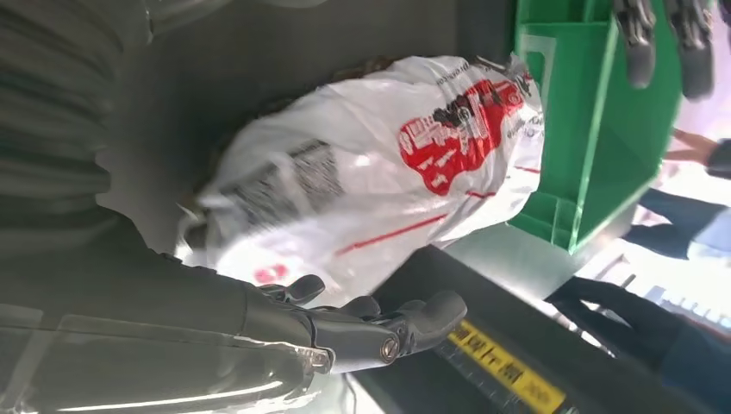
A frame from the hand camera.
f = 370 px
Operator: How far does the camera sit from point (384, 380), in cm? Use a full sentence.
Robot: Looking through the camera, point (384, 380) is about 28.6cm away.
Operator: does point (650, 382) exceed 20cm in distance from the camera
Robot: yep
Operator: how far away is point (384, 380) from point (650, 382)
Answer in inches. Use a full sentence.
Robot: The 3D distance between point (650, 382) and point (384, 380) comes to 7.3in.
